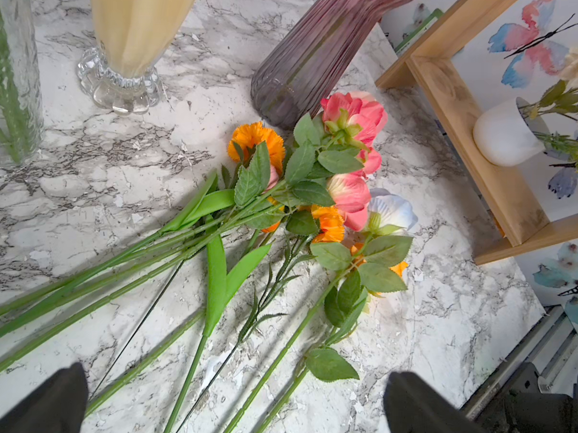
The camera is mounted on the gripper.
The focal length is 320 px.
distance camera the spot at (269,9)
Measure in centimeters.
58.0 centimeters.
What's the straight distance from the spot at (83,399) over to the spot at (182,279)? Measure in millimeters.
215 millimeters.
